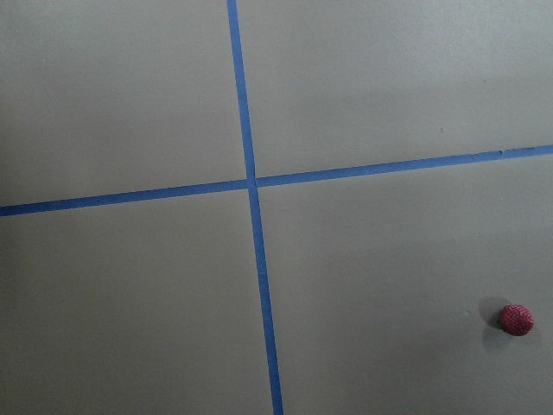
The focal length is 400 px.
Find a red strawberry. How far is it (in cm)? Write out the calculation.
Position in the image: (516, 318)
Opposite edges: (516, 304), (516, 335)
Apparent size = 335 - 304 = 31 px
True size ≈ 3.0 cm
Distance from the camera = focal length × true size / apparent size = 400 × 3.0 / 31 = 38.7 cm
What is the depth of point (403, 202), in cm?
41.9
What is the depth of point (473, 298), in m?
0.414
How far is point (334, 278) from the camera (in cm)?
41.3
